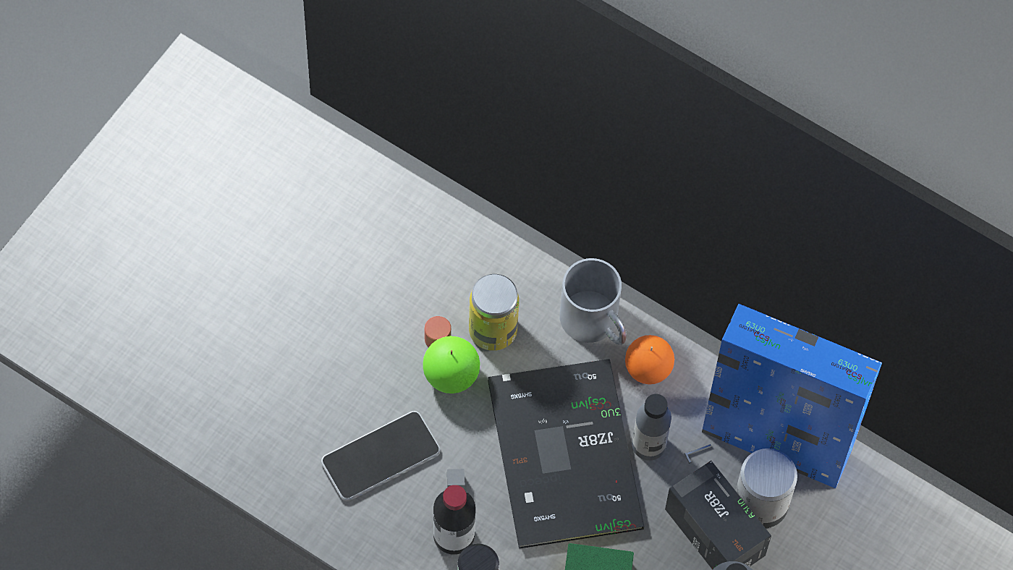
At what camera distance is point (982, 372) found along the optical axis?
4270mm

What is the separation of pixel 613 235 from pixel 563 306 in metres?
0.685

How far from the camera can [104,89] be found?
16.034ft

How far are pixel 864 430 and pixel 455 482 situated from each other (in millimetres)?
993

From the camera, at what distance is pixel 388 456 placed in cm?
392.2

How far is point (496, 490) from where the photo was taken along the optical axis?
12.839 ft

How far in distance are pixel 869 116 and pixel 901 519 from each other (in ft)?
3.806

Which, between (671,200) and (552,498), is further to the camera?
(671,200)

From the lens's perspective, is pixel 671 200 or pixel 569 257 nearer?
pixel 671 200

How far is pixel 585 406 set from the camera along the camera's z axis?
3956 millimetres

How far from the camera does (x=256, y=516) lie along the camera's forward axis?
3890mm

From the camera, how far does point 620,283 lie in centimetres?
393.8

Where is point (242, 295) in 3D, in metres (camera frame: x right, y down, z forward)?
(-0.365, 0.014, 4.029)

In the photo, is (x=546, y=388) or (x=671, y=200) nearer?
(x=546, y=388)

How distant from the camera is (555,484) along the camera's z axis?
3907mm

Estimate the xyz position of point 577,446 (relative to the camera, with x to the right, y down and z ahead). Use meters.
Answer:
(0.096, 0.218, 3.931)

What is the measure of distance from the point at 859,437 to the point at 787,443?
80.3cm
